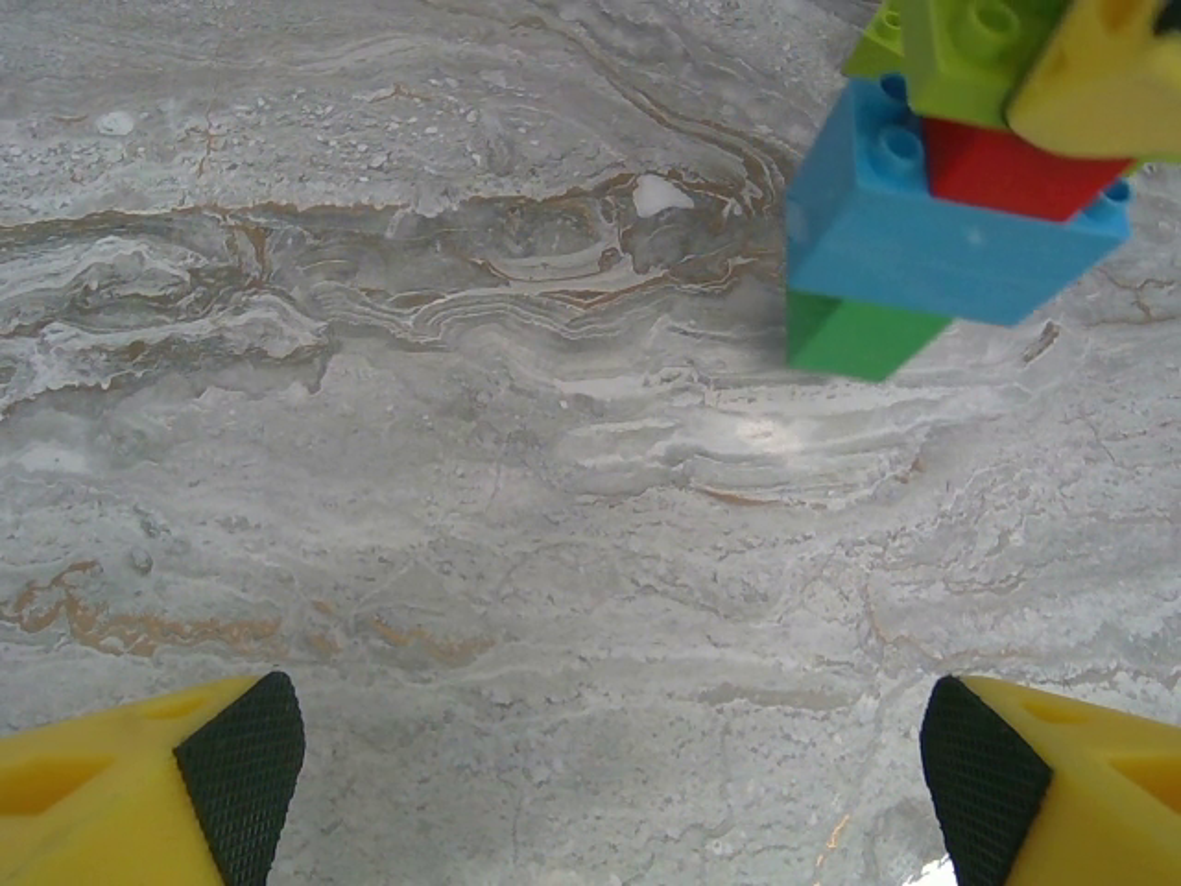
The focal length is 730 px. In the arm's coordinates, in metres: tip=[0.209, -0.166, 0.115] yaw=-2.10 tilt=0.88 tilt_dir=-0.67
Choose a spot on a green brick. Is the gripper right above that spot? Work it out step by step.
Green brick: pixel (838, 336)
Spot straight below the gripper: (542, 740)
Gap right in the image: about 0.078 m
Gap up in the image: about 0.107 m
Image right, in the arm's axes = (cos(yaw), sin(yaw)) = (cos(-2.10), sin(-2.10)) = (-0.505, -0.863)
Image up, in the arm's axes = (-sin(yaw), cos(yaw)) = (0.863, -0.505)
Move = gap right * image right + gap up * image up = 0.078 * (-0.505, -0.863) + 0.107 * (0.863, -0.505) = (0.053, -0.121) m
Goal = tip + move = (0.209, -0.166) + (0.053, -0.121) = (0.262, -0.287) m
Length of the move = sqrt(0.053^2 + (-0.121)^2) = 0.132 m
Lined up (within 0.02 m)? 0.132 >= 0.02, so no
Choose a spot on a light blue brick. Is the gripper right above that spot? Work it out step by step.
Light blue brick: pixel (871, 239)
Spot straight below the gripper: (542, 740)
Gap right in the image: about 0.064 m
Gap up in the image: about 0.102 m
Image right, in the arm's axes = (cos(yaw), sin(yaw)) = (cos(-2.10), sin(-2.10)) = (-0.505, -0.863)
Image up, in the arm's axes = (-sin(yaw), cos(yaw)) = (0.863, -0.505)
Move = gap right * image right + gap up * image up = 0.064 * (-0.505, -0.863) + 0.102 * (0.863, -0.505) = (0.056, -0.107) m
Goal = tip + move = (0.209, -0.166) + (0.056, -0.107) = (0.265, -0.273) m
Length of the move = sqrt(0.056^2 + (-0.107)^2) = 0.121 m
Lined up (within 0.02 m)? 0.121 >= 0.02, so no
